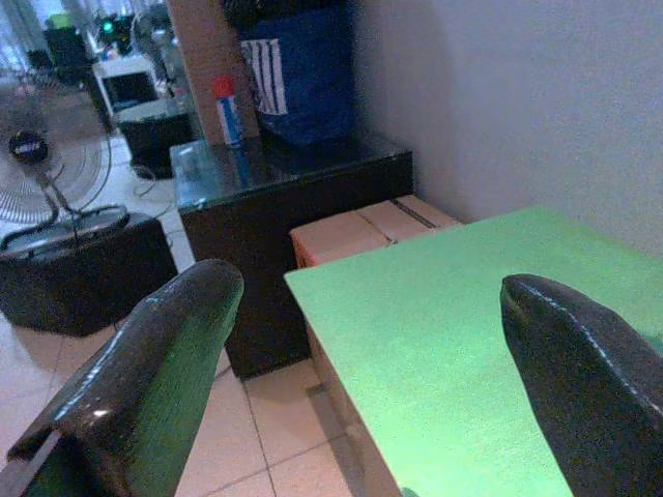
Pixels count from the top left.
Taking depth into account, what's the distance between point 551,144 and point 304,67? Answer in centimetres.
My estimate is 60.5cm.
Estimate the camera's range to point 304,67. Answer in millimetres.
About 996mm from the camera.
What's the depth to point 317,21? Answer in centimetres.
About 95.5cm.
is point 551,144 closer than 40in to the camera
Yes
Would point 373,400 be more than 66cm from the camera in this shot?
No
